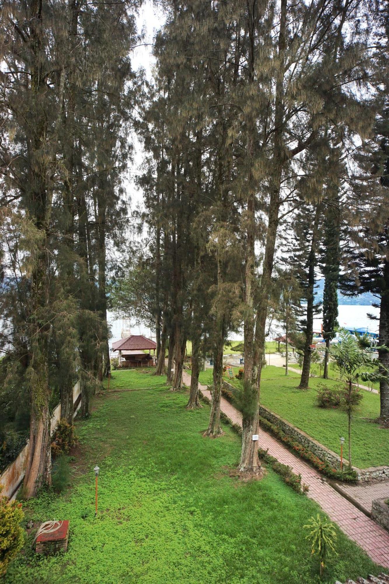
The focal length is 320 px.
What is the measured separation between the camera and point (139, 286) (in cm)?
1862

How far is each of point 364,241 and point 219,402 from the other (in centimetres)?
672

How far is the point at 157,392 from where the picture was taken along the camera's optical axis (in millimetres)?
17172

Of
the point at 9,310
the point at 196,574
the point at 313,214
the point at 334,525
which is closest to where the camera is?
the point at 196,574

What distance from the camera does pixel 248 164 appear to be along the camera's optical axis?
795cm

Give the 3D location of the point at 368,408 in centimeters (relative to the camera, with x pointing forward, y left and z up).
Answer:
(1440, -771, -518)

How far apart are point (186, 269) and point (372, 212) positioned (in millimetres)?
8710

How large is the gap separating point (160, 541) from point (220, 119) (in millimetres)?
10975

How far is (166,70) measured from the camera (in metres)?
11.5

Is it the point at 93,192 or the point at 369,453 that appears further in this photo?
the point at 93,192

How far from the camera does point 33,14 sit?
716 cm

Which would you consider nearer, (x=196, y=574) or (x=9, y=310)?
(x=196, y=574)

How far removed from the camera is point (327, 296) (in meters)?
19.1

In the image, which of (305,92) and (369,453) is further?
(369,453)

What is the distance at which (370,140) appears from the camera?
1072cm

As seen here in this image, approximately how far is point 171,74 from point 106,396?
14598mm

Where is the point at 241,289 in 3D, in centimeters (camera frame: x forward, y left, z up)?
(880, -127, 6)

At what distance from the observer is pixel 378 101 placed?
27.3 feet

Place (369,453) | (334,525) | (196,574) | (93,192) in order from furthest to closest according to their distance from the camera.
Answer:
(93,192) > (369,453) > (334,525) > (196,574)

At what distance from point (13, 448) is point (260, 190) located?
9089mm

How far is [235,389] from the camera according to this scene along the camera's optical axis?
16.8 metres

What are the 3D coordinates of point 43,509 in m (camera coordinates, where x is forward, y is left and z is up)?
(6.68, 3.10, -4.47)

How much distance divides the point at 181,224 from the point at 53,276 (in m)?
6.89
